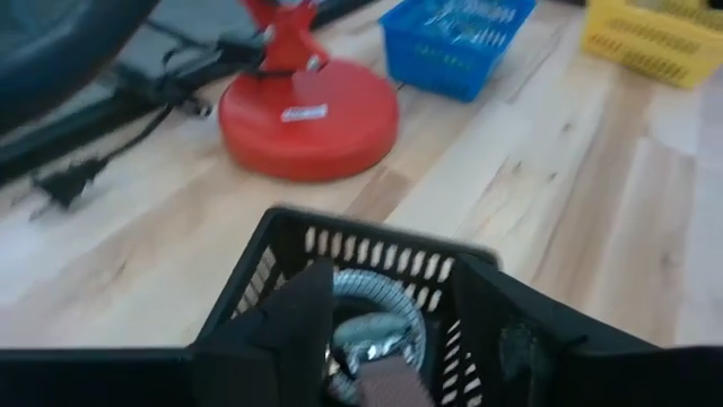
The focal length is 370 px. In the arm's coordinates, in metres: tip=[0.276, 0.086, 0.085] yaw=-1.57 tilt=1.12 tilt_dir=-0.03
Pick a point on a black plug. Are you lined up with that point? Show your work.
Black plug: at (62, 185)
Going straight down, the gripper lands at: (380, 353)
Offset right in the image ≈ -0.196 m
Offset up in the image ≈ 0.107 m
Image right, in the arm's axes = (cos(yaw), sin(yaw)) = (cos(-1.57), sin(-1.57)) = (0.001, -1.000)
Image up, in the arm's axes = (-sin(yaw), cos(yaw)) = (1.000, 0.001)
Move = offset right · image right + offset up · image up = -0.196 · (0.001, -1.000) + 0.107 · (1.000, 0.001) = (0.107, 0.196) m
New position = tip + move = (0.276, 0.086) + (0.107, 0.196) = (0.383, 0.282) m
Distance to move = √(0.107² + 0.196²) = 0.223 m
Lined up (within 0.02 m)? 0.223 ≥ 0.02, so no
